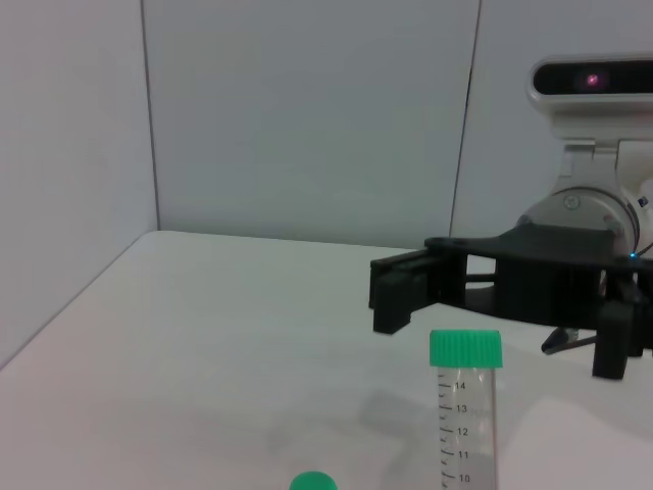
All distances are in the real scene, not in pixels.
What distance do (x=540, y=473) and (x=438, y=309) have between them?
0.231 m

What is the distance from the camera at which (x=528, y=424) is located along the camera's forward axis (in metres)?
0.487

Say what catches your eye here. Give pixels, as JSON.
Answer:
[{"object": "tube", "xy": [465, 407]}]

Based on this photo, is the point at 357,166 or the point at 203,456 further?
the point at 357,166

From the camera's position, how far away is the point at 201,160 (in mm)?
782

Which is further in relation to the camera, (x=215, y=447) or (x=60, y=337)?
(x=60, y=337)

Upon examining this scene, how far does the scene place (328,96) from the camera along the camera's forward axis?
29.02 inches

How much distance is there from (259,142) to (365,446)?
429mm

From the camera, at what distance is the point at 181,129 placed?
0.767 meters

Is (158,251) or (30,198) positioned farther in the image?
(158,251)

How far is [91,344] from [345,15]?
1.444 ft

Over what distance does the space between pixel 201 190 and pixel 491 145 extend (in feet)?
1.193

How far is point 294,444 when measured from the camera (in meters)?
0.454

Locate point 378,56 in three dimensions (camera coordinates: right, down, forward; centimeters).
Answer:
(6.7, -21.9, 71.4)

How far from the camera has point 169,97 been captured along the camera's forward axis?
2.463 ft

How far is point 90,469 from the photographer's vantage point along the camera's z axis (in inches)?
16.64

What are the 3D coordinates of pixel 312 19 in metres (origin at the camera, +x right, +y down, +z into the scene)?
(-0.008, -0.257, 0.704)

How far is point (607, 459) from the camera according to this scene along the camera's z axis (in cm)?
45.5
